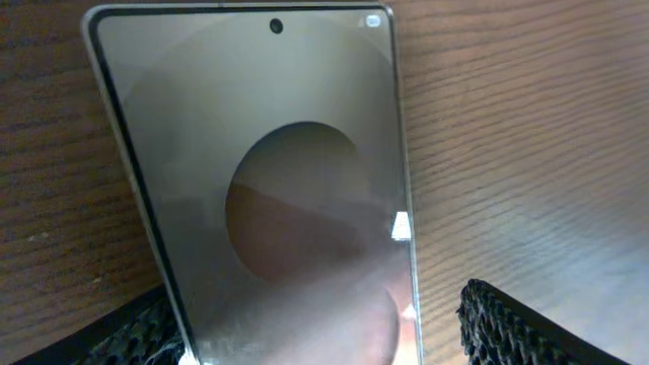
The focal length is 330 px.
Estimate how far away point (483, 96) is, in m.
0.131
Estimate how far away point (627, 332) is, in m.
0.225
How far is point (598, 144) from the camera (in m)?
0.170
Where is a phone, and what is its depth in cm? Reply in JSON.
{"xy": [248, 89], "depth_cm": 9.1}
